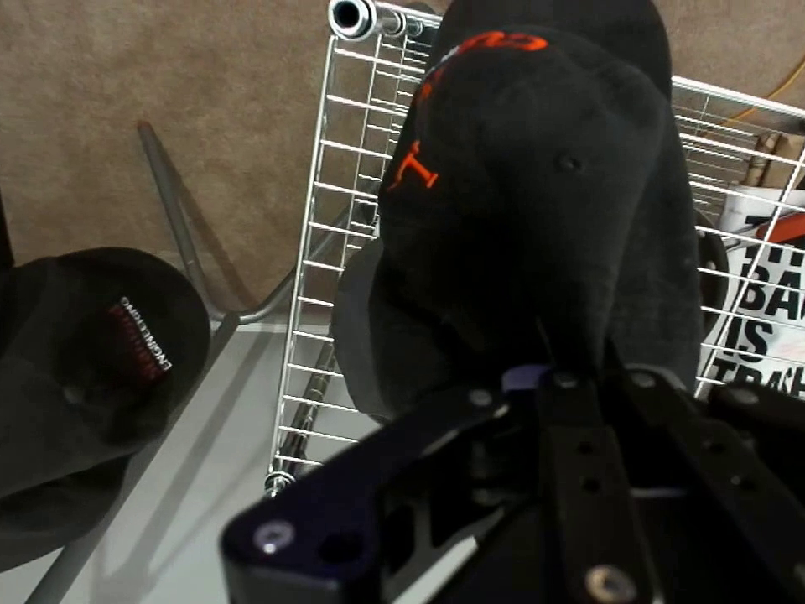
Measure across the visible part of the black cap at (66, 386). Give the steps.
Physical size ≈ 20.3 cm
Edge pixels: (66, 255), (66, 544)
Size in the image = 544 - 255 = 289 px
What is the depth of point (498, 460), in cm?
12.3
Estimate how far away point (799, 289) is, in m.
0.752
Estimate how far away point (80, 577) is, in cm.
80.6
